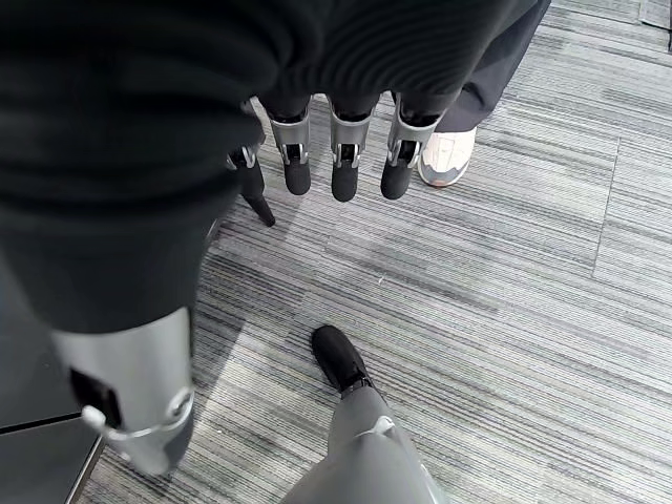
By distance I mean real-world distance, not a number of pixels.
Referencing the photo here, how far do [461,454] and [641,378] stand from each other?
306 mm

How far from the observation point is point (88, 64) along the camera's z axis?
4.3 centimetres

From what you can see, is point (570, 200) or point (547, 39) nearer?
point (570, 200)

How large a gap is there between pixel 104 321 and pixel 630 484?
71.7 centimetres

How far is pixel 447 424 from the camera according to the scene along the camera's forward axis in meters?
0.522

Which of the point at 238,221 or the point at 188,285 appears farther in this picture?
the point at 238,221

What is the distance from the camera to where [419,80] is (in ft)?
0.268

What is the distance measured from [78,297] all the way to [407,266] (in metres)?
0.578

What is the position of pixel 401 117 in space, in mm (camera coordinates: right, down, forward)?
(29, -54, 118)

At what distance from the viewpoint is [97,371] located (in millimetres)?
61

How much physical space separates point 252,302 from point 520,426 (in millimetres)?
482

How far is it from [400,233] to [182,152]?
23.29 inches

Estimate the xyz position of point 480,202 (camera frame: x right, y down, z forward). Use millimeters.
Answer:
(301, -125, 617)

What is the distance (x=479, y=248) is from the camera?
1.946 ft

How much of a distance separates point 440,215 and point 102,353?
0.630 metres

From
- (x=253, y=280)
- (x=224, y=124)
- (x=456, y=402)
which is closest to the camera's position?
(x=224, y=124)

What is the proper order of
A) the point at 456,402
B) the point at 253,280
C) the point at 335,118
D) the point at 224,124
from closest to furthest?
the point at 224,124, the point at 335,118, the point at 456,402, the point at 253,280

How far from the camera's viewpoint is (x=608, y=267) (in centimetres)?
55.9

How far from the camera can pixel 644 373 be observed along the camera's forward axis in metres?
0.511

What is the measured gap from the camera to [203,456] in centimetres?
54.5

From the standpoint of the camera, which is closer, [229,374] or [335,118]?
[335,118]

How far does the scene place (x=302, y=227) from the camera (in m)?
0.644

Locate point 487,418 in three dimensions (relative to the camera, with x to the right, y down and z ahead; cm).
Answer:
(26.4, 23.5, 51.8)
